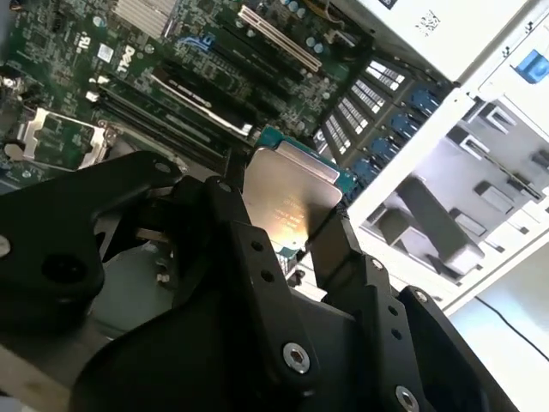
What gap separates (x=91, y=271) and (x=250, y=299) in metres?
0.031

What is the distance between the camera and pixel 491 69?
0.625 ft

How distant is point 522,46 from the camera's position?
185mm

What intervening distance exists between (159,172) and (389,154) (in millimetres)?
175

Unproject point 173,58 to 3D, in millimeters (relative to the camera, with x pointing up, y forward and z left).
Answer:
(139, 320, 95)

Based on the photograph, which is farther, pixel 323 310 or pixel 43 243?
pixel 323 310

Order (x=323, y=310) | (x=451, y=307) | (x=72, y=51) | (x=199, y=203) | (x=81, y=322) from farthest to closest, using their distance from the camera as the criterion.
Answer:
(x=451, y=307)
(x=72, y=51)
(x=199, y=203)
(x=323, y=310)
(x=81, y=322)

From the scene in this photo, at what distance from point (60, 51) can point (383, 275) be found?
1.158 feet

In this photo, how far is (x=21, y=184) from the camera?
384mm

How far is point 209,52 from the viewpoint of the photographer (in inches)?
12.51

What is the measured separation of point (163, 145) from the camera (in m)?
0.363

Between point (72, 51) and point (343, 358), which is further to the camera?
point (72, 51)

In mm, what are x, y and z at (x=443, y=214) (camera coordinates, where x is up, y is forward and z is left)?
(-9, 345, -173)

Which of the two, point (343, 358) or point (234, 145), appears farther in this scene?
point (234, 145)

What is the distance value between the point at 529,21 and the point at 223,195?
0.189 meters

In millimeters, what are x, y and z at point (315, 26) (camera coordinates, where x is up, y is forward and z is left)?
(163, 306, -38)

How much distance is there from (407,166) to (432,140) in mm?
21

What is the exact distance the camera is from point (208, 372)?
6.2cm

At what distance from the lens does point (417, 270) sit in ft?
1.657

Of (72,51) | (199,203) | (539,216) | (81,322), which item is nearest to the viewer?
(81,322)

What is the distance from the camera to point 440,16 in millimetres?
178

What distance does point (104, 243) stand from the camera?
0.296 ft

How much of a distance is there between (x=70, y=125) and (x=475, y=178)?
47.0cm
